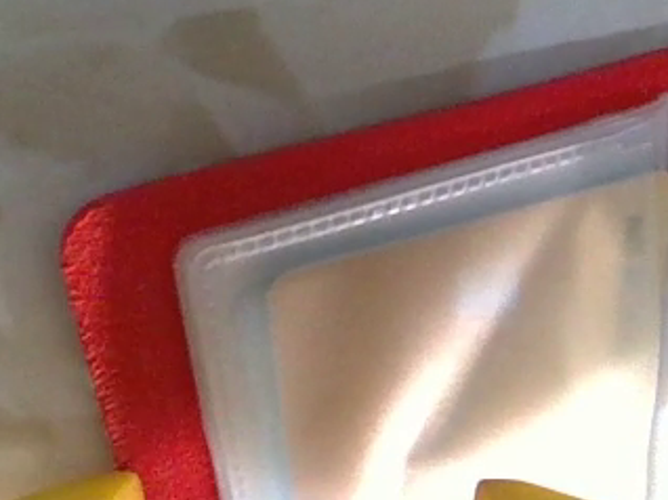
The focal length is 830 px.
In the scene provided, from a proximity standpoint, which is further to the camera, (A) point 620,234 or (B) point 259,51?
(A) point 620,234

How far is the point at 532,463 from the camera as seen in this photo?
0.118 meters

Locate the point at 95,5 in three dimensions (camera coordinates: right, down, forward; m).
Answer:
(-0.022, -0.022, 0.073)

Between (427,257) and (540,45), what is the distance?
0.092 feet

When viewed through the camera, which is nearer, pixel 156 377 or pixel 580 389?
pixel 156 377

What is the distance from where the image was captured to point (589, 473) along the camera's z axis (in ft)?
0.406

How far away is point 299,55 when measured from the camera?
0.084 metres

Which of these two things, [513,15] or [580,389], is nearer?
[513,15]

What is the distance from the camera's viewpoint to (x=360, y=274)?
0.309 feet

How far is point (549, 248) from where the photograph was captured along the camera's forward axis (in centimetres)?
10.4

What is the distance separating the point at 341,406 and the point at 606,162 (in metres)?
0.044

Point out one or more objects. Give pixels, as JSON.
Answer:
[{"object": "clear pocket", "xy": [463, 337]}]

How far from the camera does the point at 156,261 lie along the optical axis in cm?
8.4

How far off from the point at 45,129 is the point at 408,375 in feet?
0.172

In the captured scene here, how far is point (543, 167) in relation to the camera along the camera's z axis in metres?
0.097

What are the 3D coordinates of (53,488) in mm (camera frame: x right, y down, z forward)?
(-29, 24, 85)

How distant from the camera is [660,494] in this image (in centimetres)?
13.4

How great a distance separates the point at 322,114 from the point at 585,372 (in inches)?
2.15
